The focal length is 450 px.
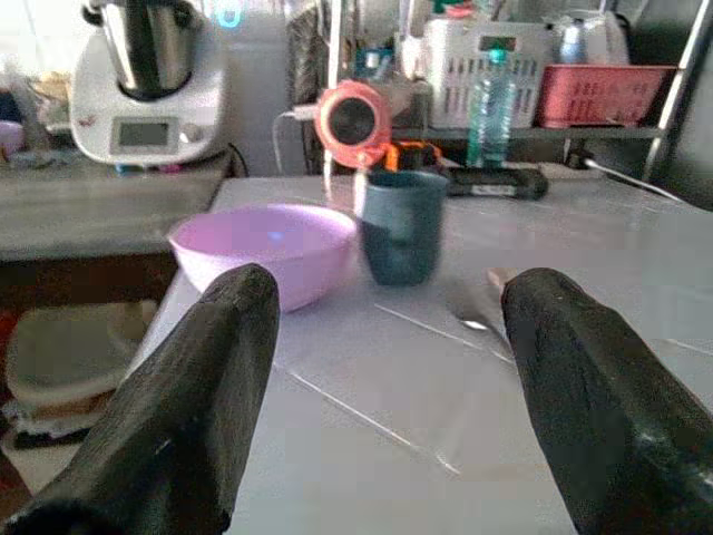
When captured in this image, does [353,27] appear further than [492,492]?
Yes

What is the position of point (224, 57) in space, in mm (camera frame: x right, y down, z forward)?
(-260, -402, 902)

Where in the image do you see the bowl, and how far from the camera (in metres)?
(269, 247), 0.398 metres

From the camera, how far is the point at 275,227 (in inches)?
16.28

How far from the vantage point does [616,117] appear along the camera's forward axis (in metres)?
0.924

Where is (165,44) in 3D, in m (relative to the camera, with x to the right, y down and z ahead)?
(-0.353, -0.401, 0.844)

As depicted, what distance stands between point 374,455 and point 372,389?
0.050 m

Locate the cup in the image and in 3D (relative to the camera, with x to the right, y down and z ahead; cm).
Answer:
[402, 222], at (3.7, -2.9, 35.5)

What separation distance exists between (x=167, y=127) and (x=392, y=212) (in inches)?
26.00

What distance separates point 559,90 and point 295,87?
0.534 metres

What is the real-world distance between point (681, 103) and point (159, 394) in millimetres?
1144

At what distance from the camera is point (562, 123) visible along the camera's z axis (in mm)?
906

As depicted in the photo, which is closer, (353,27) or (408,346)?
(408,346)

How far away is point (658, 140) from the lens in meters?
0.945

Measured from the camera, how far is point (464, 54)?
0.805 metres

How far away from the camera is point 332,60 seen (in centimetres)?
79.6

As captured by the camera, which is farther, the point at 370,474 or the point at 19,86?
the point at 19,86

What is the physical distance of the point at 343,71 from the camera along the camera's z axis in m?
0.851

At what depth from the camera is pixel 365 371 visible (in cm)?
28.5
